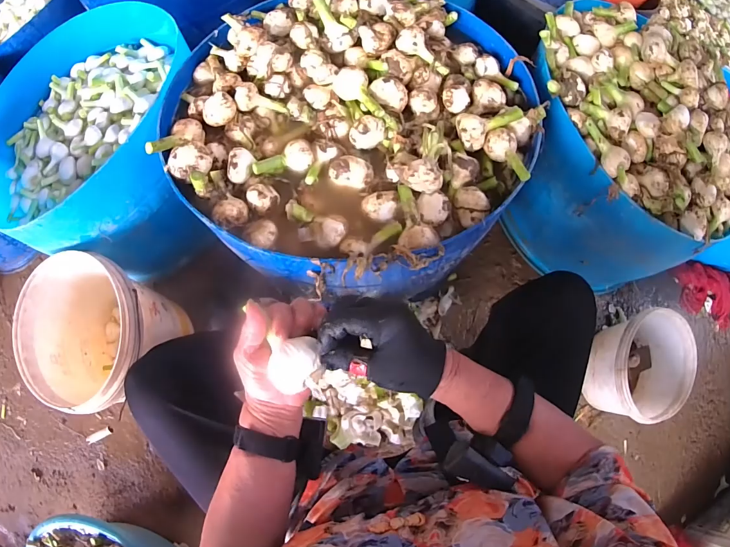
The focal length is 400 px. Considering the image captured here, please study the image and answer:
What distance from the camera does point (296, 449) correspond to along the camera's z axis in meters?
0.36

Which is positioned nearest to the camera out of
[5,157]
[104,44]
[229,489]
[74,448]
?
[229,489]

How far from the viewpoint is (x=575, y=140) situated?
51.7 centimetres

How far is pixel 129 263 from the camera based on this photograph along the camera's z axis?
70.2cm

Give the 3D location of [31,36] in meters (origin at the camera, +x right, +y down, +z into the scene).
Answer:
(-0.889, -0.661, 0.637)

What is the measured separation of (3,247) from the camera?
72.2cm

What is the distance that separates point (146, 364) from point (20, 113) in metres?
0.75

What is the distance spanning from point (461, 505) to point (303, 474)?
170 mm

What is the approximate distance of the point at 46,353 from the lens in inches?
22.99

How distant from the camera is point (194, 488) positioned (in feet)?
1.33

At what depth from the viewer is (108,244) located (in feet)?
1.97

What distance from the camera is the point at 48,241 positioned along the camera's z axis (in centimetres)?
51.4

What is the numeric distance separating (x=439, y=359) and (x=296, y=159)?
0.35m

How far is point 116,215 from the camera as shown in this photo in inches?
22.18

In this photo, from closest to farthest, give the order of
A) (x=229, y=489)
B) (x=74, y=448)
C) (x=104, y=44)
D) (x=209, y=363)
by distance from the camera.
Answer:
1. (x=229, y=489)
2. (x=209, y=363)
3. (x=104, y=44)
4. (x=74, y=448)

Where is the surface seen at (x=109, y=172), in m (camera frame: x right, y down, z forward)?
(-0.378, -0.151, 0.484)

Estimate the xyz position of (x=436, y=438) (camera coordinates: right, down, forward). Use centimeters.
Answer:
(9.5, 20.6, 46.1)

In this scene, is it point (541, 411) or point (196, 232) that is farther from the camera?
point (196, 232)

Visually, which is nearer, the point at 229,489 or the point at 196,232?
the point at 229,489

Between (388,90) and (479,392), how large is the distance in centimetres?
41.9

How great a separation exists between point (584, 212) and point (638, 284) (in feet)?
1.61

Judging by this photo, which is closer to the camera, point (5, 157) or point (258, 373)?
point (258, 373)

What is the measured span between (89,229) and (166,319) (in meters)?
0.24
